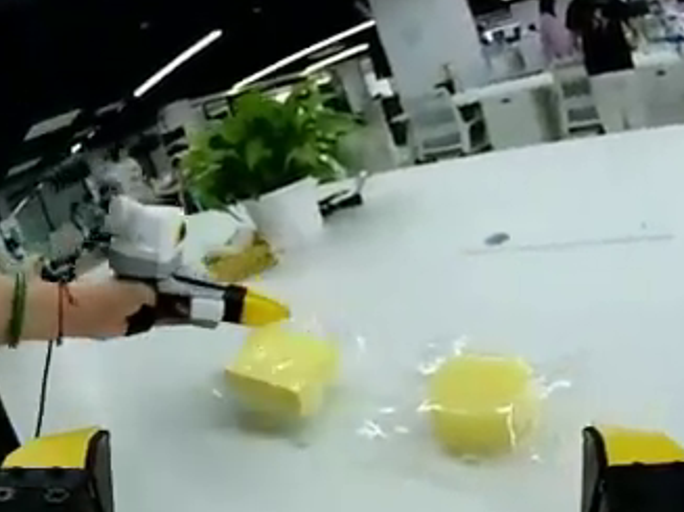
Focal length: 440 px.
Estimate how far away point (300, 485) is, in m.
0.295
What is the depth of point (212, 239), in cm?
128.2
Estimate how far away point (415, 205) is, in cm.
90.5
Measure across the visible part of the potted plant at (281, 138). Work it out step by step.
Actual size ≈ 27.8 cm
Opposite edges: (244, 206), (311, 86)
Apparent size = √((311 − 244)² + (206 − 86)²) = 137 px
